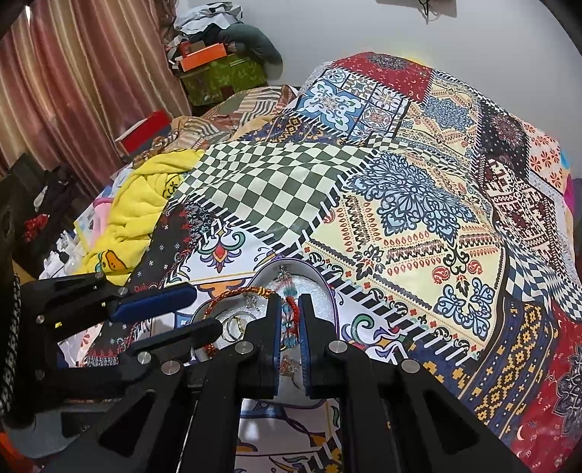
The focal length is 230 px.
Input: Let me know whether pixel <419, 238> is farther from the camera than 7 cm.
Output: yes
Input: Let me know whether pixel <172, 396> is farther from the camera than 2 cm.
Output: yes
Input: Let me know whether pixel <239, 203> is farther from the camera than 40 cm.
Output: no
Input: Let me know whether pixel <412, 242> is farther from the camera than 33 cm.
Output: no
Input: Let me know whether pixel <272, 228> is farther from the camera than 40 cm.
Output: no
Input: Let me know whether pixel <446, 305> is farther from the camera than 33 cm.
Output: no
